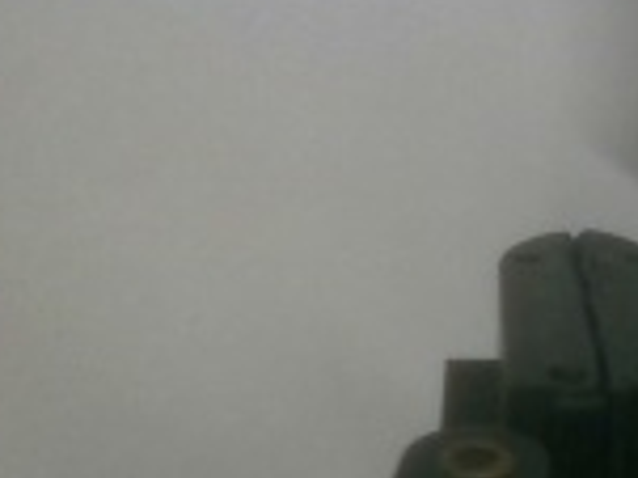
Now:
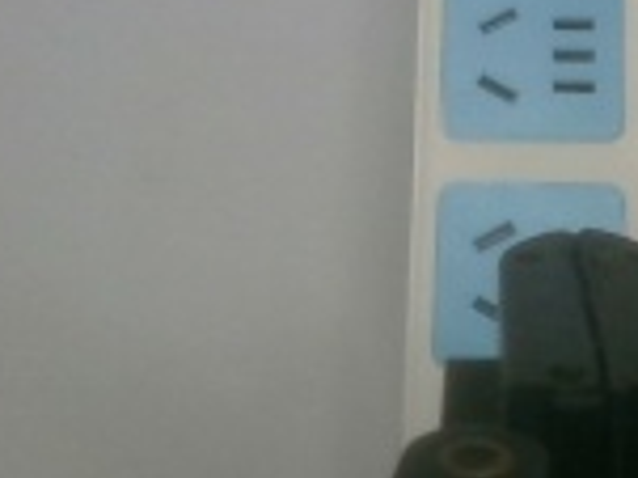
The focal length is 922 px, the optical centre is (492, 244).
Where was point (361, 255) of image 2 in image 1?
out of view
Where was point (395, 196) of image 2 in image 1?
out of view
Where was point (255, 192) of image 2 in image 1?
out of view
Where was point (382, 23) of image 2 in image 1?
out of view
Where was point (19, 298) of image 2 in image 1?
out of view
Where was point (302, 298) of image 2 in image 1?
out of view
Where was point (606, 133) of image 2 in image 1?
out of view
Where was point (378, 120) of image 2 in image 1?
out of view
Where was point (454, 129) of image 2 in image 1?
out of view
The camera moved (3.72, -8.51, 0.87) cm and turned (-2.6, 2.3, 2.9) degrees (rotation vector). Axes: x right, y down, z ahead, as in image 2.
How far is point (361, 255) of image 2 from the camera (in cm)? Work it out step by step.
Same point in image 1: out of view, so can't triangulate
Estimated depth ≈ 19.7 cm
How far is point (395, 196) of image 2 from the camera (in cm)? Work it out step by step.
Same point in image 1: out of view, so can't triangulate
Estimated depth ≈ 20.0 cm
